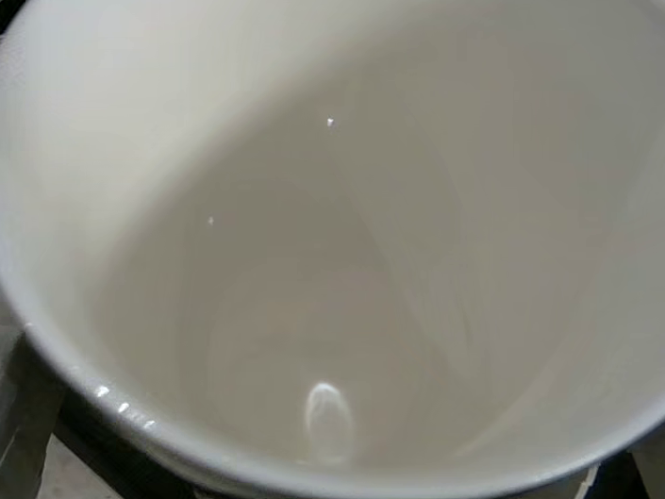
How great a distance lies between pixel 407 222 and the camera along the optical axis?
0.140 m

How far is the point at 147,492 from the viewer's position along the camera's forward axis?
142mm

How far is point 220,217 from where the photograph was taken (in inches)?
5.35

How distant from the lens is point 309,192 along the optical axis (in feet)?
0.462

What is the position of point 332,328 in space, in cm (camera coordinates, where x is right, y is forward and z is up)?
(0.0, 14.9, -1.9)

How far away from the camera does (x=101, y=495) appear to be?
0.487ft

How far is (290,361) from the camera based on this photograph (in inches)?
5.73

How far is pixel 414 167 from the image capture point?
131 millimetres

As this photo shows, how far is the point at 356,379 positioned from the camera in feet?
0.479

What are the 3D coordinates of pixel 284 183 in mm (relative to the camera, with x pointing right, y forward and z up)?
(-11, 138, 15)

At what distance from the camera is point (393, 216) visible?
0.141 meters
